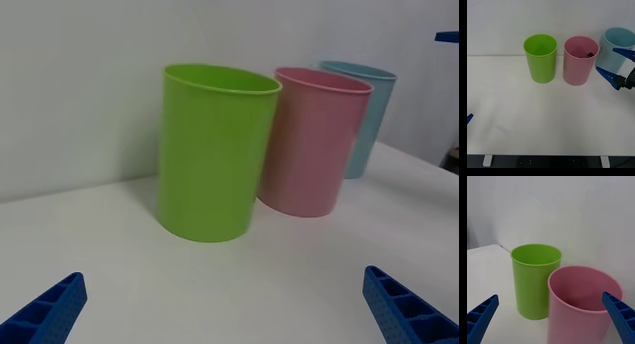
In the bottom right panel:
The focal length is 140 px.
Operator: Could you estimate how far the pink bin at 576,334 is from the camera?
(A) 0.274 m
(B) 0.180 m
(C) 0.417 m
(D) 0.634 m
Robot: A
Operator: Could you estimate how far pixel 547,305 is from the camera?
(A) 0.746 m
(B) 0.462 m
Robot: B
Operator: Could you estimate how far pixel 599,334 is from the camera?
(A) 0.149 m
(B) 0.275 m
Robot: B
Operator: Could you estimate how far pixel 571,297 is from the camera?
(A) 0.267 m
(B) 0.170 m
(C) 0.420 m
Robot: C
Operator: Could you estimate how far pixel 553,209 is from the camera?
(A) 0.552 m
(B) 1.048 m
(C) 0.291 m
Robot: A
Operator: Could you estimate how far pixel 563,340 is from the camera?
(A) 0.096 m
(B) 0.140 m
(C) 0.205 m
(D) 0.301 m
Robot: D
